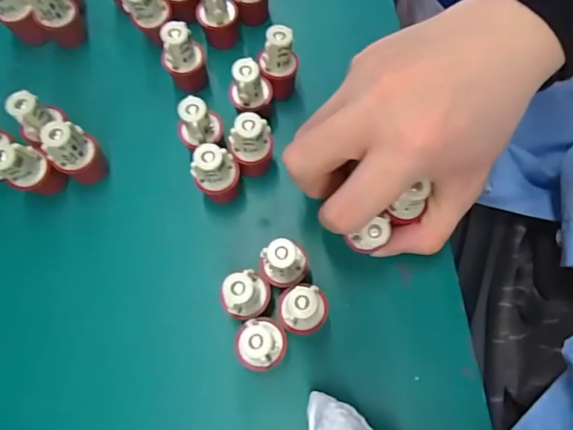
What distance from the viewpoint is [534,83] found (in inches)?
8.56

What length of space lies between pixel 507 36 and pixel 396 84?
5.9cm

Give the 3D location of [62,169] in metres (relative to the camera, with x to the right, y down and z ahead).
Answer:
(-0.116, -0.024, 0.255)

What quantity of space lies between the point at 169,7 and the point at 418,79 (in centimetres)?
16.4

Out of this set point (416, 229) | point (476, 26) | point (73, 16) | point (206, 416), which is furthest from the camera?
point (206, 416)

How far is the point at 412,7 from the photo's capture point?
1.379m

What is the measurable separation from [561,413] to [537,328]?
0.053m

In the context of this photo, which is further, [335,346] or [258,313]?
[335,346]

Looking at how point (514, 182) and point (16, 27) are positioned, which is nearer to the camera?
point (16, 27)

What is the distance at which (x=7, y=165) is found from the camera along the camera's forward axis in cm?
23.7

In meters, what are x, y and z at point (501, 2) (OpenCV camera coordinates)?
(0.101, -0.100, 0.213)

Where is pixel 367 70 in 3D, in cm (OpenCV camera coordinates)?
(3.7, -6.5, 21.0)

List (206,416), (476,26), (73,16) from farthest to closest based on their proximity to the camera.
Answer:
(206,416), (73,16), (476,26)

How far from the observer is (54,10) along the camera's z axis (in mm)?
275

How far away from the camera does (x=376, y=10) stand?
1.071 ft

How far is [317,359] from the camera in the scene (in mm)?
258

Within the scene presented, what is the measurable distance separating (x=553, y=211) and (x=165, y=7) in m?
0.280

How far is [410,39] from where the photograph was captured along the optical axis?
8.41 inches

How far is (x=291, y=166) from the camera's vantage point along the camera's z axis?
0.211 m

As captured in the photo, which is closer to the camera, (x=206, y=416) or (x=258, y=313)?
(x=258, y=313)

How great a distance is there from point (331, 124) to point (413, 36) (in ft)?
0.199

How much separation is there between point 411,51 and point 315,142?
60 mm

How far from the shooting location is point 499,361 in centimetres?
32.2
